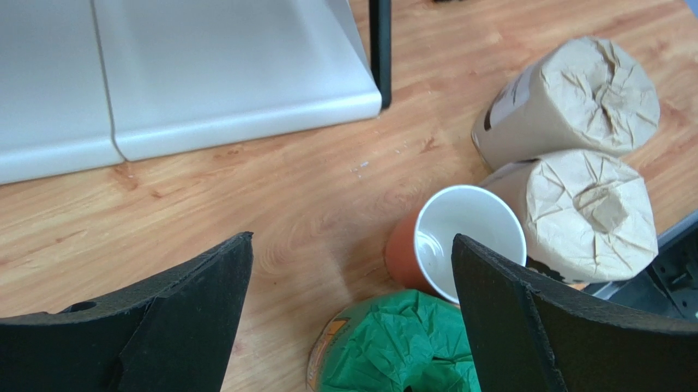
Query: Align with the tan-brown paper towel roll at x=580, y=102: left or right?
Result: Right
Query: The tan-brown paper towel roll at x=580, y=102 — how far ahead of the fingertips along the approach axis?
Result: 15cm
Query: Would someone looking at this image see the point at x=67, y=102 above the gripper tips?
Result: Yes
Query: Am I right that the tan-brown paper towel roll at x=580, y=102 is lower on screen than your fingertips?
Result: No
